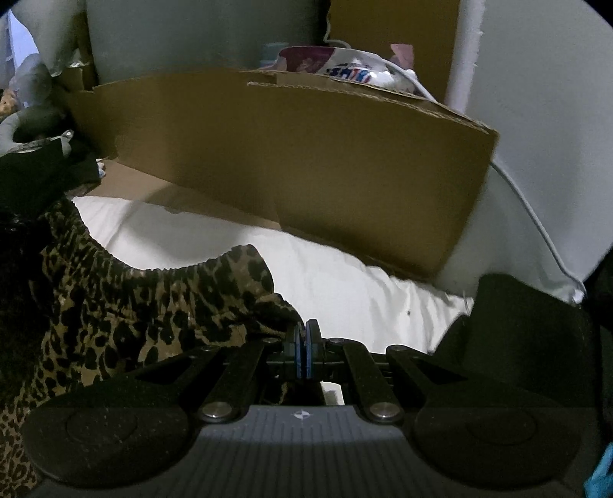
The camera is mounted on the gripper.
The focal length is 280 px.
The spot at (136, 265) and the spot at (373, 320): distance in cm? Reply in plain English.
About 29 cm.
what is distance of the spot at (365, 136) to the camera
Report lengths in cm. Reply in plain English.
It's roughly 23 cm from the lens.
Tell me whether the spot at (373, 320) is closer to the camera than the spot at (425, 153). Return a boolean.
false
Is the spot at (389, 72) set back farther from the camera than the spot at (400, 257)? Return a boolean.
false
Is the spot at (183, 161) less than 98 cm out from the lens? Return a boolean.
true
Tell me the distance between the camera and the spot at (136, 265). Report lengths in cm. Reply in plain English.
It's 33 cm away.
